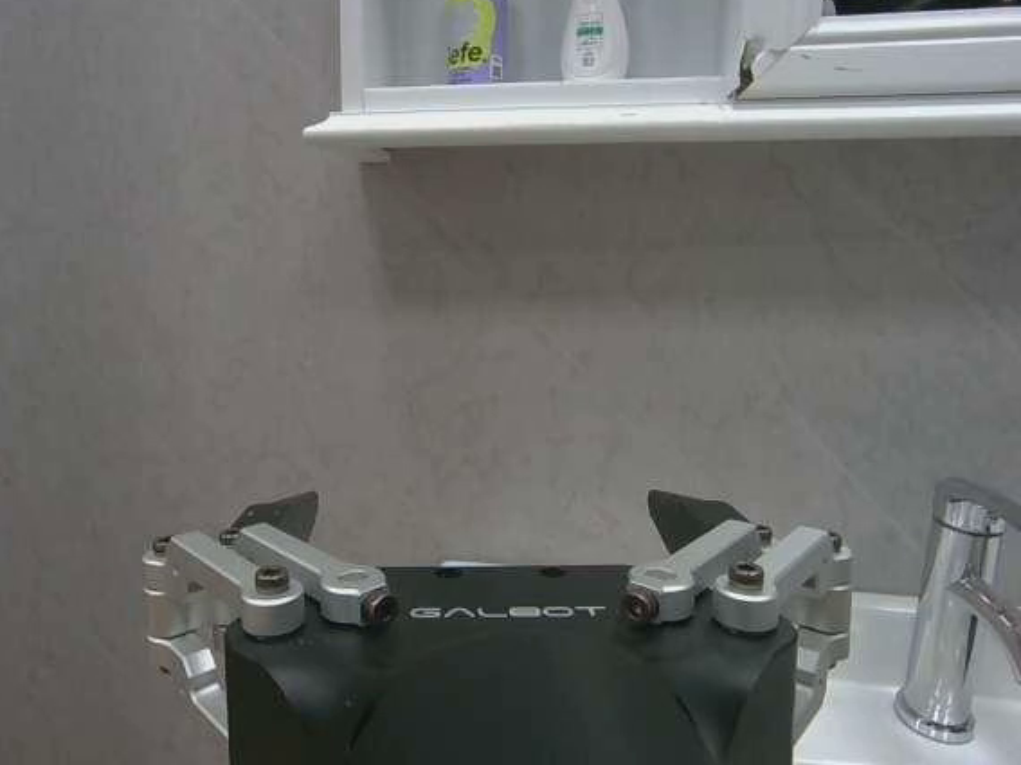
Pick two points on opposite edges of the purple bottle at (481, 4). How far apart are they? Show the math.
Physical size ≈ 4.4 cm
Opposite edges: (449, 4), (506, 4)
Apparent size = 506 − 449 = 57 px
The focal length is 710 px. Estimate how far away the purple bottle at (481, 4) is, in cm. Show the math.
Depth = focal length × physical size / apparent size = 710 × 4.4 / 57 = 54.8 cm
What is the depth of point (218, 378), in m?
0.675
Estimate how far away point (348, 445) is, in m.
0.662
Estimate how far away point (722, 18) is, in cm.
53.2
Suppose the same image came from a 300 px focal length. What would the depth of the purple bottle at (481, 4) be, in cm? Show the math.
Depth = focal length × physical size / apparent size = 300 × 4.4 / 57 = 23.2 cm
